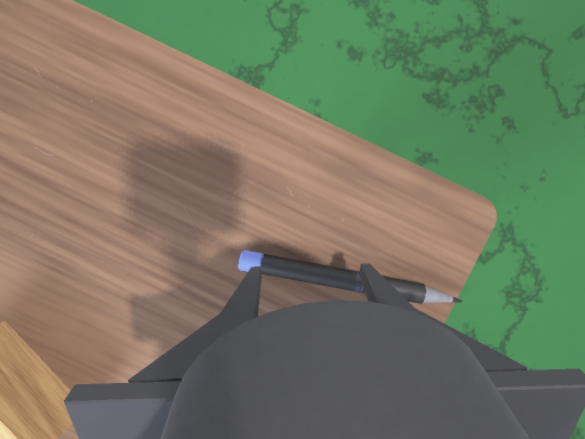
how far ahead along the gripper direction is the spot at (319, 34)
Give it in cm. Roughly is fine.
8 centimeters
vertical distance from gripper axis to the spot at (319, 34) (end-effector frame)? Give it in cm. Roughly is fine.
up: 10 centimeters
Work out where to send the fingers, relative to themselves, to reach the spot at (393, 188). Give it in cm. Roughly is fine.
right: 5 centimeters; up: 2 centimeters; forward: 5 centimeters
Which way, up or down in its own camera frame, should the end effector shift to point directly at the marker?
down
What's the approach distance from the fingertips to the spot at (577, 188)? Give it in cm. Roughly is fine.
5 centimeters
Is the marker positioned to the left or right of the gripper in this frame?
right
